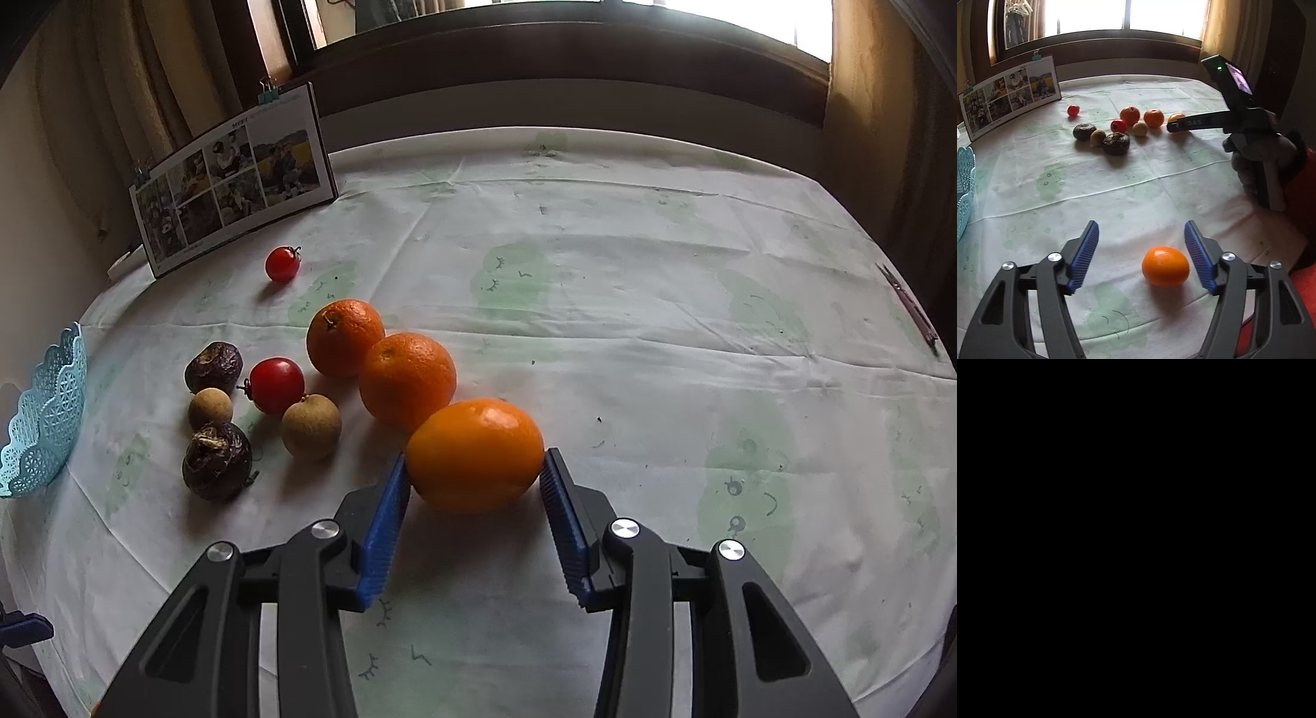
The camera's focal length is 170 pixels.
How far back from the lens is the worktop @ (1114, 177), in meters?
Somewhere near 0.223 m.
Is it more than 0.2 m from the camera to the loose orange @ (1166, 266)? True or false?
false
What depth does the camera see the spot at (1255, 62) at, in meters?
The spot at (1255, 62) sits about 0.736 m away.
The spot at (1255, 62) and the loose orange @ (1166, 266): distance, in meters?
1.328 m or so.
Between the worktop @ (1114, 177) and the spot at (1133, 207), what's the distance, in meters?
Roughly 0.052 m in a straight line.
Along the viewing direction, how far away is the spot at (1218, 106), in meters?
0.443 m or so.
